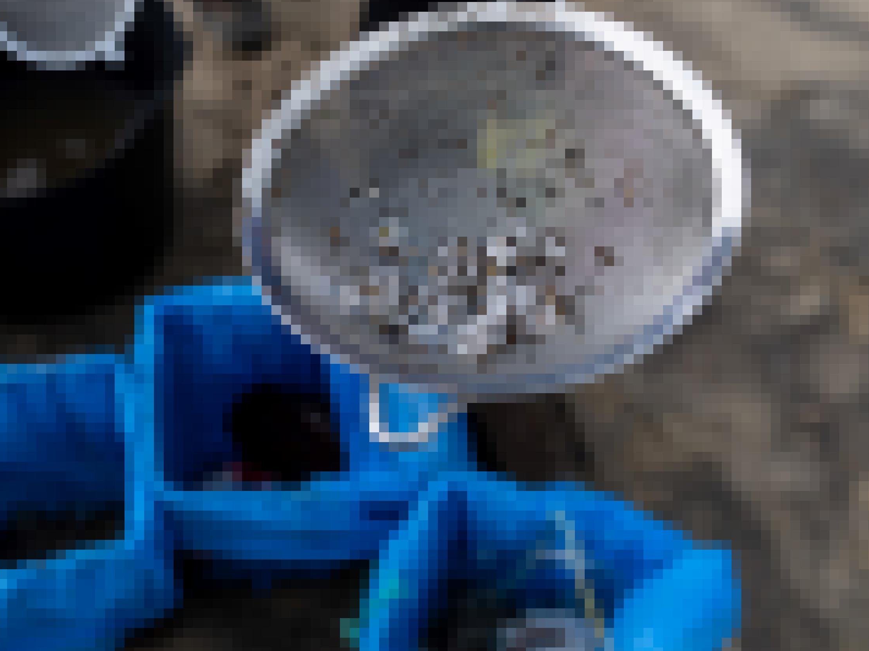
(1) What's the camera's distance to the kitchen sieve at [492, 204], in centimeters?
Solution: around 83.4 cm
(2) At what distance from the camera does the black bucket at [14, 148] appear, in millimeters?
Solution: around 1180 mm
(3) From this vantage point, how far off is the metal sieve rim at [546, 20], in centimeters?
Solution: around 79.0 cm
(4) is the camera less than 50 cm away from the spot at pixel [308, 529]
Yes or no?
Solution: no
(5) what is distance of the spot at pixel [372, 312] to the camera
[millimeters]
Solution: around 822 mm
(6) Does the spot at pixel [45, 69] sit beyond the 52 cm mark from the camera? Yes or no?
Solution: yes
